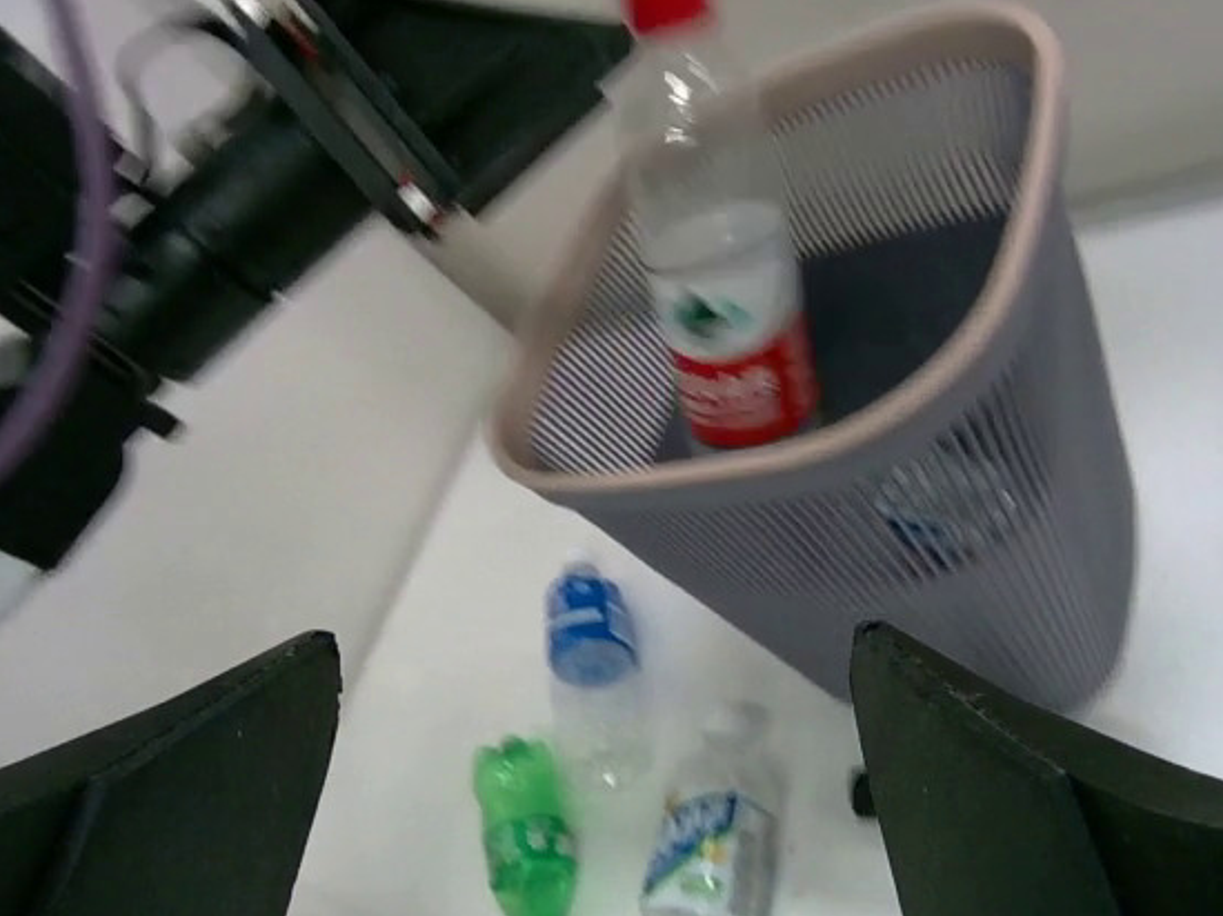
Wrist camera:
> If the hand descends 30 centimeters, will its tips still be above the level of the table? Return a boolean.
True
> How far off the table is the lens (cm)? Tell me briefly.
The lens's height over the table is 50.5 centimeters.
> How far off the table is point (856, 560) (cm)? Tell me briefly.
Measured up from the table, point (856, 560) is at 22.3 centimeters.
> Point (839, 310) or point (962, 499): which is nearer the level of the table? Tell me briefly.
The one that's lower is point (839, 310).
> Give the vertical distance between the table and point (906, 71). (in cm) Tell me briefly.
Relative to the table, the height of point (906, 71) is 28.3 centimeters.
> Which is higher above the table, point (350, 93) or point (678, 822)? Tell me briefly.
Of point (350, 93) and point (678, 822), point (350, 93) is higher.
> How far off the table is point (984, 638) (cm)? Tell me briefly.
Relative to the table, the height of point (984, 638) is 13.0 centimeters.
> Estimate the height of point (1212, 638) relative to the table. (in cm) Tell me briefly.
Point (1212, 638) is 0.0 centimeters above the table.
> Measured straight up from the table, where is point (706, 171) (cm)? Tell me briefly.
Measured up from the table, point (706, 171) is at 33.9 centimeters.
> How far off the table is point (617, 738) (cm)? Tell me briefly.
Measured up from the table, point (617, 738) is at 0.0 centimeters.
